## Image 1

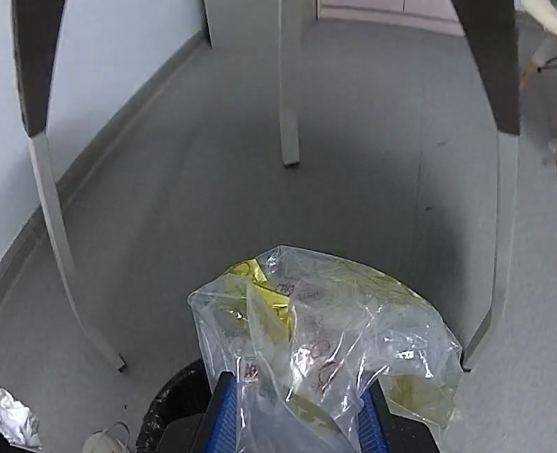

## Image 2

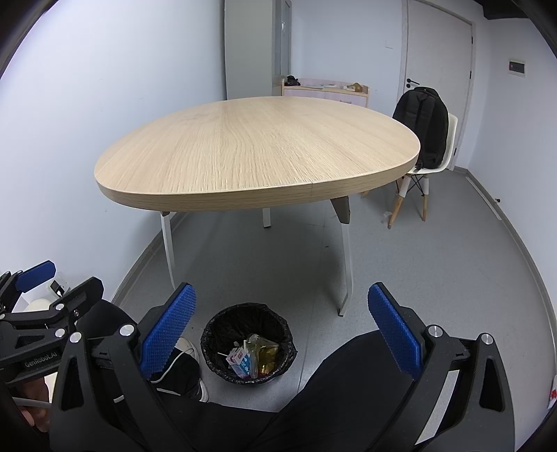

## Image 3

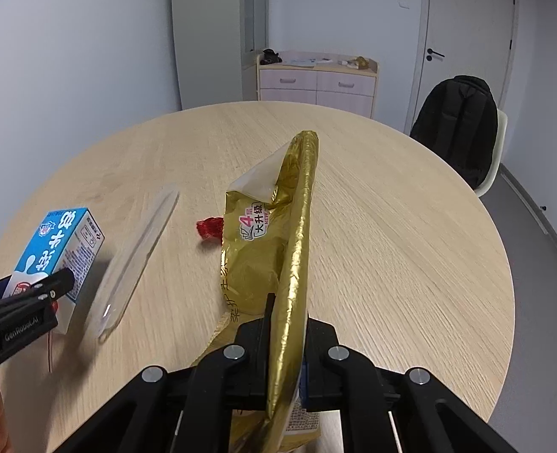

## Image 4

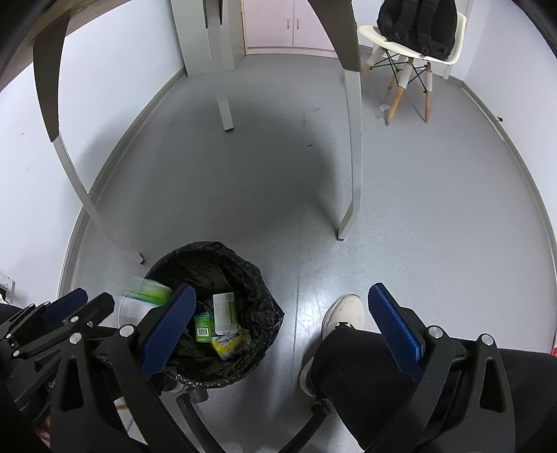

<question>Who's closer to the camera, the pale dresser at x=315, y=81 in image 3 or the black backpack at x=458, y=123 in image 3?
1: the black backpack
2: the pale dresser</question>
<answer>1</answer>
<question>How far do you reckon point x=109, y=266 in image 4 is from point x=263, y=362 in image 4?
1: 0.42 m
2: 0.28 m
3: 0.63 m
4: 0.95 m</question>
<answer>3</answer>
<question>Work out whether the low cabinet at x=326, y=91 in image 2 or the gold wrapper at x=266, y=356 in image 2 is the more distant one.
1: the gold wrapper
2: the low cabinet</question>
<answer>2</answer>
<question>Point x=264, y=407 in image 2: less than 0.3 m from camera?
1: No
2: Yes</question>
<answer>1</answer>
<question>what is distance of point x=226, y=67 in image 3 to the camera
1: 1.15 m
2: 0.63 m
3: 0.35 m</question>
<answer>1</answer>
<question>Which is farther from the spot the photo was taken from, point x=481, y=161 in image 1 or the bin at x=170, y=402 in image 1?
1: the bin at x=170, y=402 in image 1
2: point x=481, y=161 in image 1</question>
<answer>2</answer>
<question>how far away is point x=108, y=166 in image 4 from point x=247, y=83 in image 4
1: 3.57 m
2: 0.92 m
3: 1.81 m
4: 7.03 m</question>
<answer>2</answer>
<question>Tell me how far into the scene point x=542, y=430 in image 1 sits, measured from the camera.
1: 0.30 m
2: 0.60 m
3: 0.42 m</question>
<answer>2</answer>
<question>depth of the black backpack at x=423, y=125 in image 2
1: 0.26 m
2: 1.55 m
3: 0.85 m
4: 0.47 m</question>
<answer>3</answer>
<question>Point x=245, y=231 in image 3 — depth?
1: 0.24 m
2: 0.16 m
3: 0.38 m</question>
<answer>2</answer>
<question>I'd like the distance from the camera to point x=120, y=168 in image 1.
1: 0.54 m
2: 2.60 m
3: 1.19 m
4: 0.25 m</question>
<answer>3</answer>
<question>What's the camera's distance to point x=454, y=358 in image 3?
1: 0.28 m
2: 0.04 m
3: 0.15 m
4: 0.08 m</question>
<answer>3</answer>
